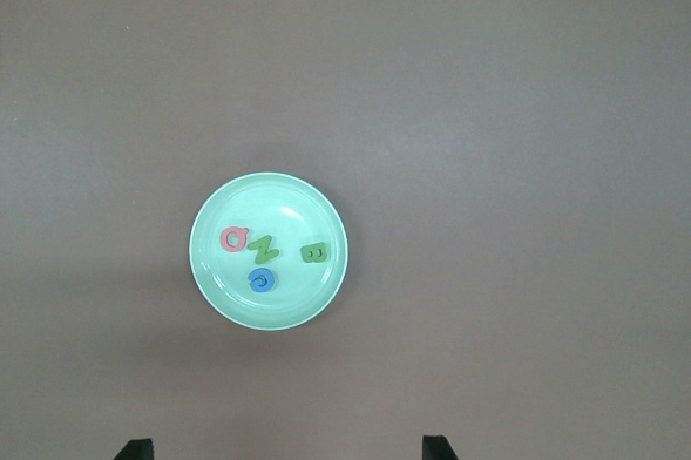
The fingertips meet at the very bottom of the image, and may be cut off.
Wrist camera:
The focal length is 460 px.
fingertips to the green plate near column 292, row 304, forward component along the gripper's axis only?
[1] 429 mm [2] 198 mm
[1] 429 mm
